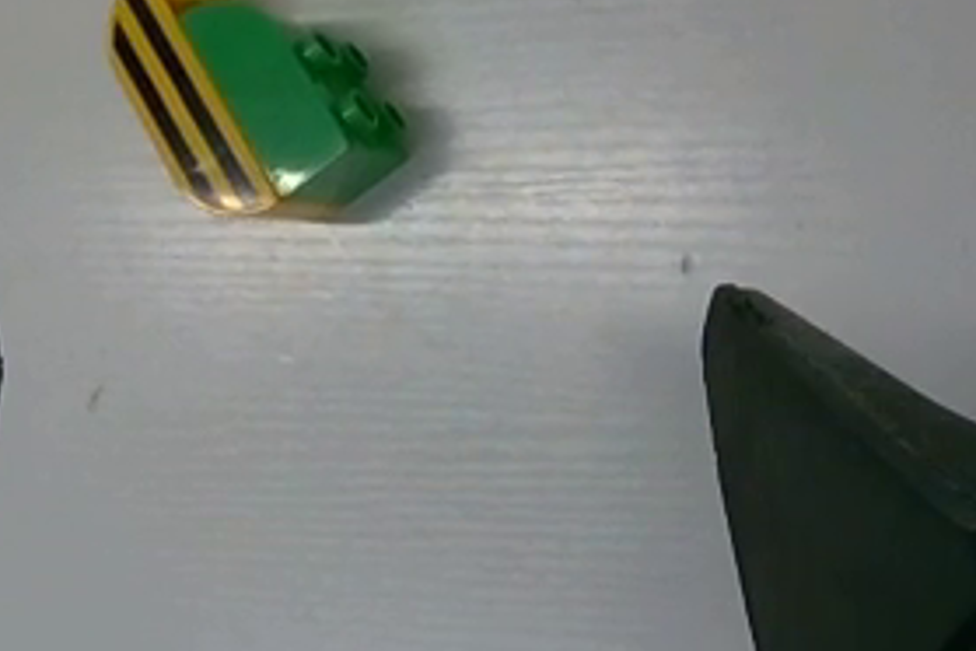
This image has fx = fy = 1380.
Q1. Suppose a camera move to centre the green lego near <323, 134> is too large. Which side of centre will the green lego near <323, 134> end up on, right or left?
A1. right

Q2. If the centre marker had to be moved to sit on the green lego near <323, 134>, should the marker go left or right?
A2. left

